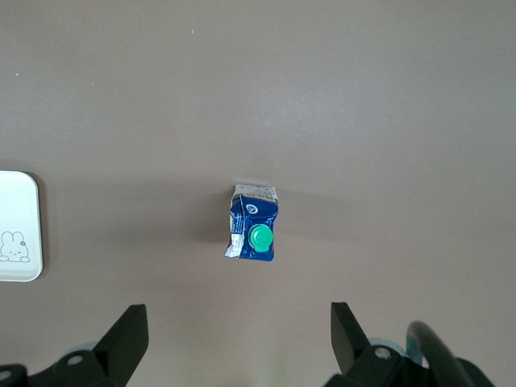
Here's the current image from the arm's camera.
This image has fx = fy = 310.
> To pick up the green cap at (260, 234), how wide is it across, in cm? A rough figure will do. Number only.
3
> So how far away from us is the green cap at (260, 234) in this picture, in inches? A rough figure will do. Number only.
16
